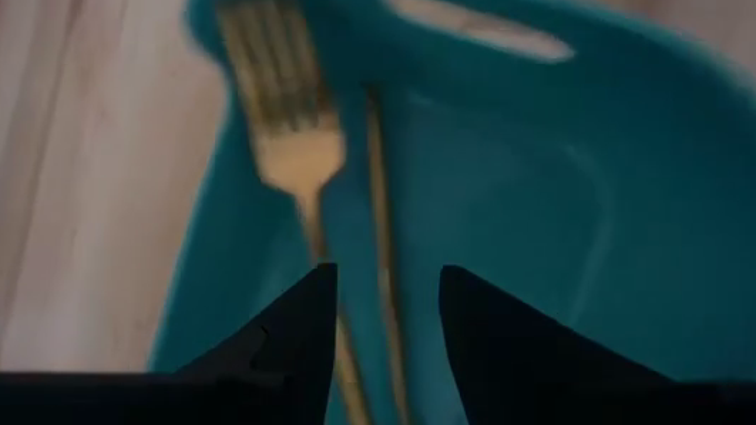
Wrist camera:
OK, so which way does the teal bin at (594,171) need to be slid to line up with the gripper, left or right in this view? Answer: left
If the robot moves its gripper to the left, does the gripper head toward the gold fork at (289,111)? (yes/no) Answer: yes
